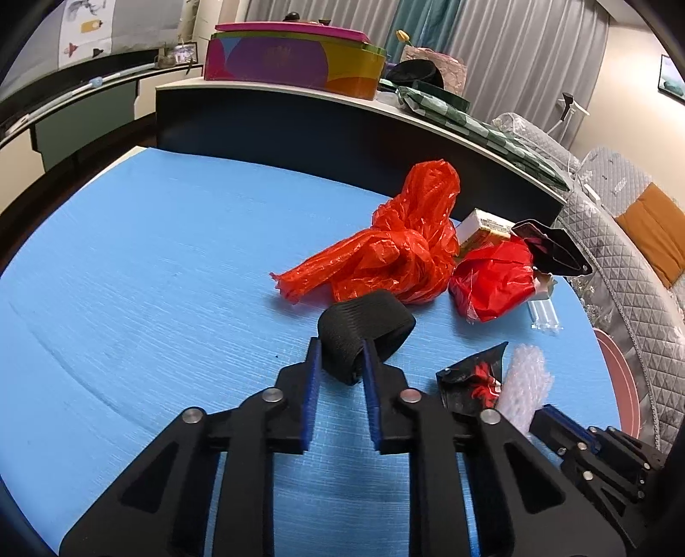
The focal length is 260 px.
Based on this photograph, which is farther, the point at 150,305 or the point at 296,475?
the point at 150,305

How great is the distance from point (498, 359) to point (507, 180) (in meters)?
0.234

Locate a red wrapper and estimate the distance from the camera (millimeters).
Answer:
(492, 279), 172 millimeters

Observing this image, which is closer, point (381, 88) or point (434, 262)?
point (434, 262)

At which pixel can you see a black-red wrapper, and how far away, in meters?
[471, 381], 0.130 meters

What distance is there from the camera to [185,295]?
150mm

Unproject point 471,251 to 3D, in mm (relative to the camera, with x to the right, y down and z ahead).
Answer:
(113, -25, 211)

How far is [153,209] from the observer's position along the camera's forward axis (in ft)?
0.644

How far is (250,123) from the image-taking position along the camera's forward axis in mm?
260

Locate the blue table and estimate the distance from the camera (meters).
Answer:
(150, 266), 0.156 meters

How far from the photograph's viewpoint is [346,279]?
0.162 meters

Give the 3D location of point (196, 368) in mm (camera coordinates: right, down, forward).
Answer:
(-80, 48, 122)

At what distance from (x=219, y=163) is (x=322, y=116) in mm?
137

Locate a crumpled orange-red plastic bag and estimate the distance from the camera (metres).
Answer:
[394, 249], 0.155 metres

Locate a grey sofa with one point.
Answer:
[621, 240]

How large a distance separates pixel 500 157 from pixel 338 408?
1.043ft

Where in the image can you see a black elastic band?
[364,326]

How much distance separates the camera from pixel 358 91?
25.7 cm

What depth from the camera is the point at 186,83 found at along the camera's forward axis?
229 mm

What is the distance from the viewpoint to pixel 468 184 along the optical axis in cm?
27.4

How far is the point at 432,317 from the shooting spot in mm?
190

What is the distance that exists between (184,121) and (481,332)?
1.372 feet

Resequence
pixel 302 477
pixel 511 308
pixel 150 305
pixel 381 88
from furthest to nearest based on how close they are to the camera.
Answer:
pixel 381 88 → pixel 511 308 → pixel 150 305 → pixel 302 477
